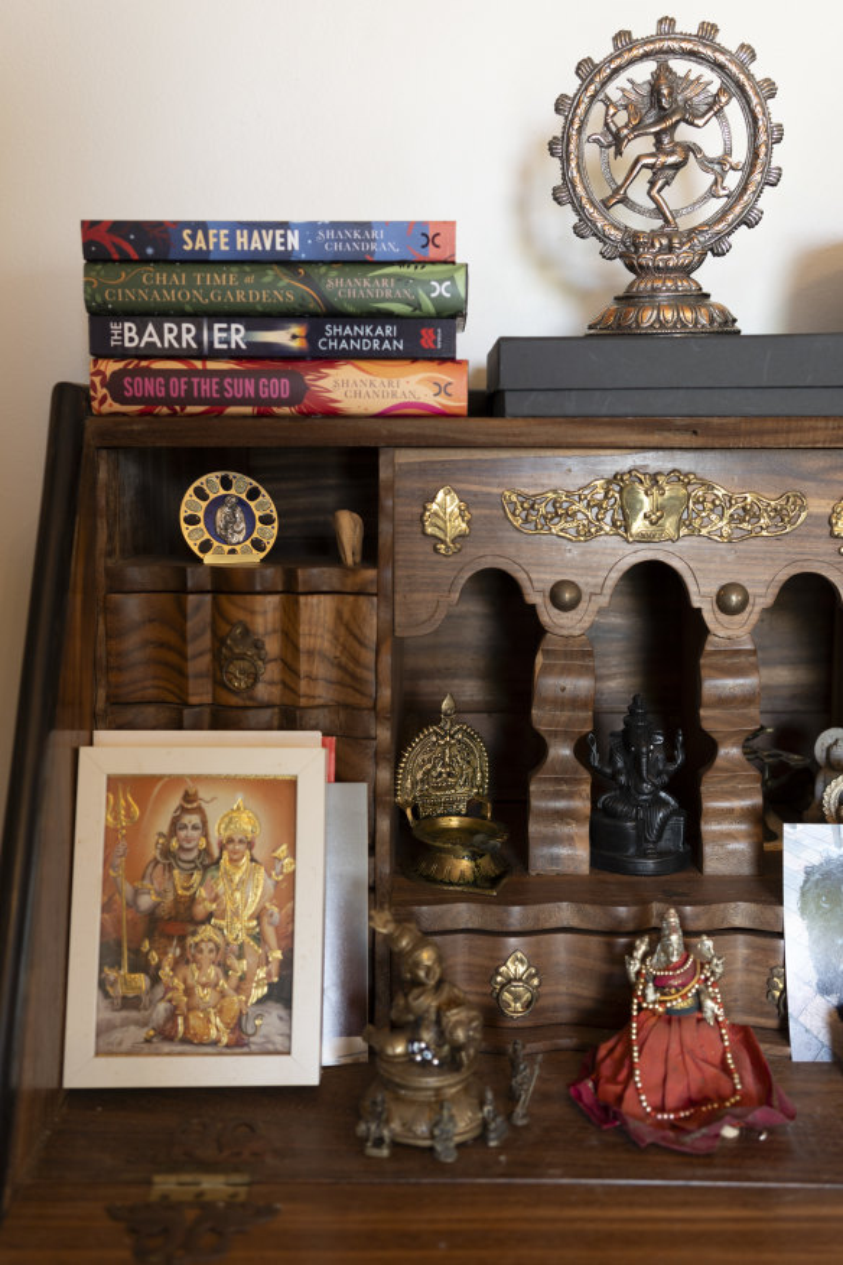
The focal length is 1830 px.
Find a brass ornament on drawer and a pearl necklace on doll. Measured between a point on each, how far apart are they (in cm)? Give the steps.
Brass ornament on drawer: at (654, 510), depth ≈ 112.4 cm
Pearl necklace on doll: at (661, 1007), depth ≈ 106.9 cm
Difference in the image plane ≈ 29.4 cm
Depth difference = 112.4 - 106.9 = 5.5 cm
Straight-line distance = √(difference in the image plane² + depth difference²) = √(29.4² + 5.5²) = 29.9 cm
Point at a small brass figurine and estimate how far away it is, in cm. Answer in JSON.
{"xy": [666, 168], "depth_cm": 118.6}
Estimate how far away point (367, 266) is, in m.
1.106
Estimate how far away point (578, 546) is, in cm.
113.1
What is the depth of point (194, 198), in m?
1.307
